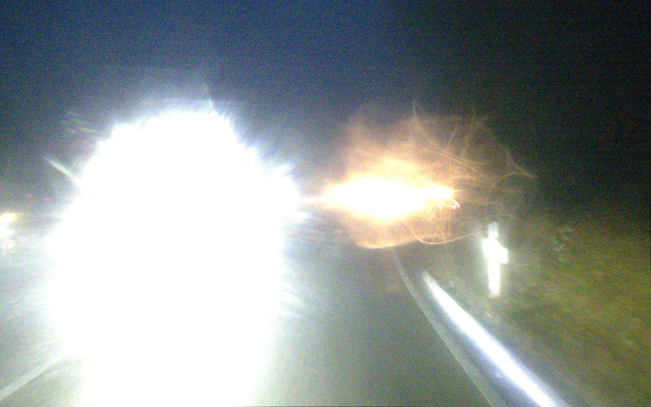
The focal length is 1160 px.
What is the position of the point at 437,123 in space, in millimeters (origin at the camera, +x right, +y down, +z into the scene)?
(1375, -908, 13997)

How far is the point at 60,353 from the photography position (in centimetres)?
1031

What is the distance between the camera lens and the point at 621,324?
1091cm

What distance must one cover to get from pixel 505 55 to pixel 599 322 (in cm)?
1609

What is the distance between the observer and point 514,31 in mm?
25968

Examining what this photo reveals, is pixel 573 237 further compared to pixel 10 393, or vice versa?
pixel 573 237

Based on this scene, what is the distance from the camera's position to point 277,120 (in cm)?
7115

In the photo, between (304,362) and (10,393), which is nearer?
(10,393)

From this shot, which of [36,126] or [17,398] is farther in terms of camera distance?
[36,126]

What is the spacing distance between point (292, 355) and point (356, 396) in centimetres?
202

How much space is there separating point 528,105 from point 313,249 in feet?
150

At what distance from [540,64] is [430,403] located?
16243mm

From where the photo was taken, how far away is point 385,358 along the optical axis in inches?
420

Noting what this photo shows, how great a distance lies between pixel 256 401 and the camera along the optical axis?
8278 millimetres

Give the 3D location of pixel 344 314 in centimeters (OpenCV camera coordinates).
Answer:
(26, 137, 1397)

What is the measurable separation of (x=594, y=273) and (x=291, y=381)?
18.6ft

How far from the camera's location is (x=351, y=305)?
14.9 metres

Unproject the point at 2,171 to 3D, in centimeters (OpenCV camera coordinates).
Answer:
(-474, -41, 1718)

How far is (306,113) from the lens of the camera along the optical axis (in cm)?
7110

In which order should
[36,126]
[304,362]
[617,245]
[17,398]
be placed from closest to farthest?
[17,398] → [304,362] → [617,245] → [36,126]

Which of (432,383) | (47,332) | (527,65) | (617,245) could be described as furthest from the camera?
(527,65)

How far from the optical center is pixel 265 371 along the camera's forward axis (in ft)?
31.4

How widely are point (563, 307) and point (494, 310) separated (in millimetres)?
818
